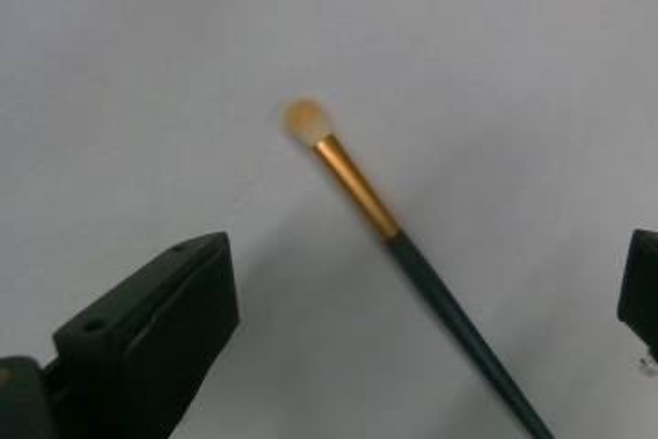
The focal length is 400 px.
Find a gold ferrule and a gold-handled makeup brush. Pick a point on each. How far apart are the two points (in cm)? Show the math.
Gold ferrule: pixel (329, 150), depth: about 11.8 cm
Gold-handled makeup brush: pixel (307, 123), depth: about 11.7 cm
Gap across the image: about 1.0 cm
Depth gap = 11.8 - 11.7 = 0.1 cm
Total distance = sqrt(gap across the image^2 + depth gap^2) = sqrt(1.0^2 + 0.1^2) = 1.0 cm
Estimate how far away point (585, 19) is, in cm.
14.1
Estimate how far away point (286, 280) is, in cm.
12.1
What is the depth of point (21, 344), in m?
0.107
